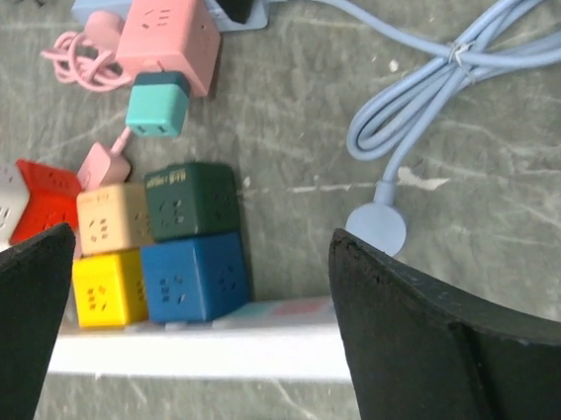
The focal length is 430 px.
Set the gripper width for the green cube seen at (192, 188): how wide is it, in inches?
2.8
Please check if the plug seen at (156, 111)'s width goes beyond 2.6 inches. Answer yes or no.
No
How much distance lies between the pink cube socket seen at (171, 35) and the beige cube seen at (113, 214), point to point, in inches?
6.1
